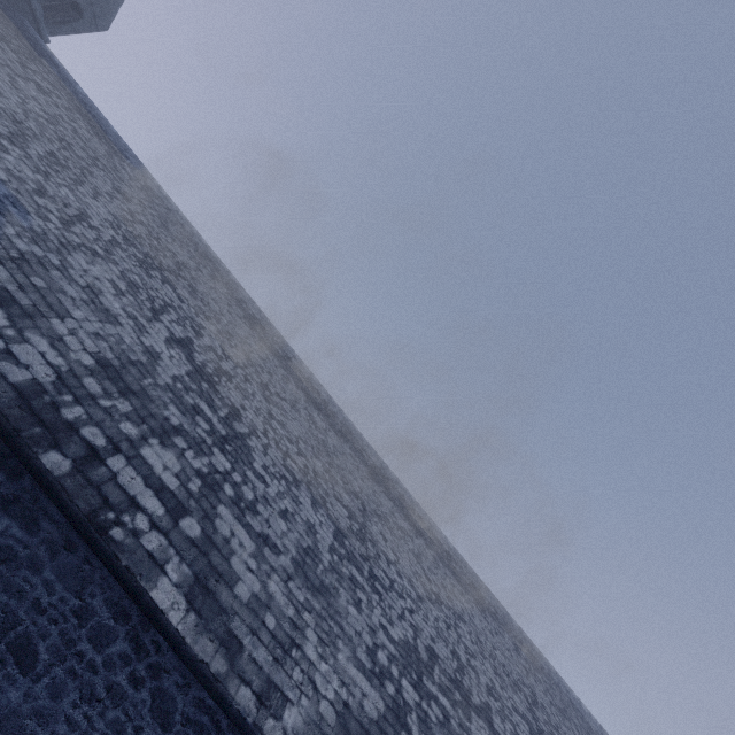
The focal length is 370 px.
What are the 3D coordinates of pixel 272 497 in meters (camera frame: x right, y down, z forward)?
(-1.92, 2.65, 7.46)

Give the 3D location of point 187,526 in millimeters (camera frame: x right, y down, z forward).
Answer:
(-2675, 2367, 5469)

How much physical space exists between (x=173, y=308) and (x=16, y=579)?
6236 millimetres

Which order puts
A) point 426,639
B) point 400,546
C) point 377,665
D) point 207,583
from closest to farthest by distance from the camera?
1. point 207,583
2. point 377,665
3. point 426,639
4. point 400,546

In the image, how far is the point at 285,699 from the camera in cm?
495

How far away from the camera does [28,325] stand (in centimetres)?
553

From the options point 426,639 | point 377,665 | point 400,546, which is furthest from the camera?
point 400,546

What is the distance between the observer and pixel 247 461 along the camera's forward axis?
24.8 feet

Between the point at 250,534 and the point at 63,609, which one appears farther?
the point at 250,534

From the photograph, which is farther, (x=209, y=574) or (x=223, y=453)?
(x=223, y=453)

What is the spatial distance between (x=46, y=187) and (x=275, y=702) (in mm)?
10602

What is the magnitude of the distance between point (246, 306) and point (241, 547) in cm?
885

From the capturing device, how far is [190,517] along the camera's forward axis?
5598mm

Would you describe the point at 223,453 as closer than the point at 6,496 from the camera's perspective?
No

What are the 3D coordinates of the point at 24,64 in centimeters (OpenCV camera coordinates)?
(-1024, -904, 1098)

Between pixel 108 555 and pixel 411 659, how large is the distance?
6367mm

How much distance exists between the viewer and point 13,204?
6.89m

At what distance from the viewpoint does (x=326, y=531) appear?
8.25 m

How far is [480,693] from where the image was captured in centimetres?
879

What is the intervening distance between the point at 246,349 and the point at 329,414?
363 centimetres

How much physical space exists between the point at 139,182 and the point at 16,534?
39.6ft

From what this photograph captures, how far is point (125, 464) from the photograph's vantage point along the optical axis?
5328mm

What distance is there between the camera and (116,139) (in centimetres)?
1310
